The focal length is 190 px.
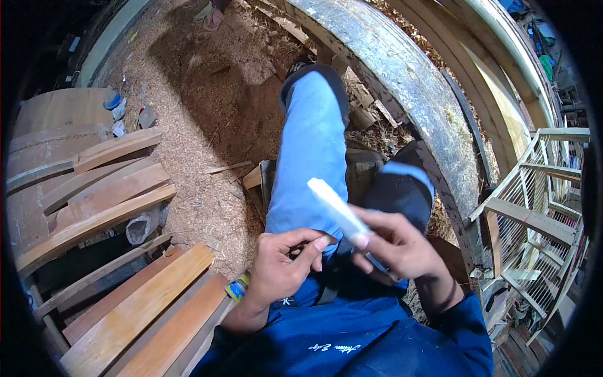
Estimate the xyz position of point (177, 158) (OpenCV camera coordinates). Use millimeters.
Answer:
(-670, -175, 864)

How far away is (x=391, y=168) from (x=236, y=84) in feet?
2.634

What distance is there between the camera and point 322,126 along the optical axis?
0.313 m

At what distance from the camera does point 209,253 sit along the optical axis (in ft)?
2.848

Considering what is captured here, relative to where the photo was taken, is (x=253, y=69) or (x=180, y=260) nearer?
(x=180, y=260)

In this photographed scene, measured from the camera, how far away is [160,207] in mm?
842

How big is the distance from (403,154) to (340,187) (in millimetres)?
275

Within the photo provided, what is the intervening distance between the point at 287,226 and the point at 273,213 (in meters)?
0.037

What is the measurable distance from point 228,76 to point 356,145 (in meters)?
0.737

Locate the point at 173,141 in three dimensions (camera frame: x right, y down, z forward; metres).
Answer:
(-0.710, -0.274, 0.861)

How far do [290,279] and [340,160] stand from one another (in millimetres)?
222

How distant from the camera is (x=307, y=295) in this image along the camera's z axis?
31.5 cm

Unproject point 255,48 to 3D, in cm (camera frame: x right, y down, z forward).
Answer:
(-23.9, -72.7, 76.3)

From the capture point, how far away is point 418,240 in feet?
0.644

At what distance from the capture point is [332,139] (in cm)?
32.2

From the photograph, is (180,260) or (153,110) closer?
(180,260)

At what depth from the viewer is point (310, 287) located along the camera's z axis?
31.4cm

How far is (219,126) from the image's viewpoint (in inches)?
33.07

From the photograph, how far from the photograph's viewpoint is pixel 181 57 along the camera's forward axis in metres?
0.859

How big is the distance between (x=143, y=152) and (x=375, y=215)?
128.4cm
